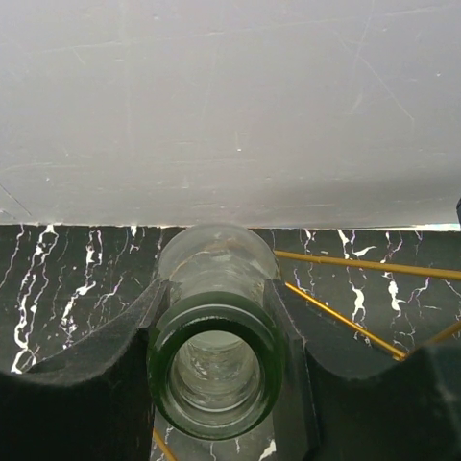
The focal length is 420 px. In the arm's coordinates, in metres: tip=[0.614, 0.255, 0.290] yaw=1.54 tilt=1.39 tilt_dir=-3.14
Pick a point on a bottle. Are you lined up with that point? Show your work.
Bottle: at (214, 359)
Going straight down, the gripper lands at: (263, 395)
Gap right in the picture ≈ 0.006 m (measured in the arm's xy plane; from this camera angle, the point appears left of the landing spot)
Gap up in the picture ≈ -0.029 m (measured in the arm's xy plane; from this camera angle, the point appears above the landing spot)
Picture right, in the arm's axes = (cos(yaw), sin(yaw)) = (cos(1.54), sin(1.54)) = (0.031, 1.000)
Picture up, in the arm's axes = (-sin(yaw), cos(yaw)) = (-1.000, 0.031)
Move = gap right · picture right + gap up · picture up = 0.006 · (0.031, 1.000) + (-0.029) · (-1.000, 0.031) = (0.029, 0.005) m
Goal = tip + move = (0.614, 0.255) + (0.029, 0.005) = (0.643, 0.260) m
Distance to move = √(0.029² + 0.005²) = 0.029 m
Lined up (within 0.02 m)? 0.029 ≥ 0.02, so no
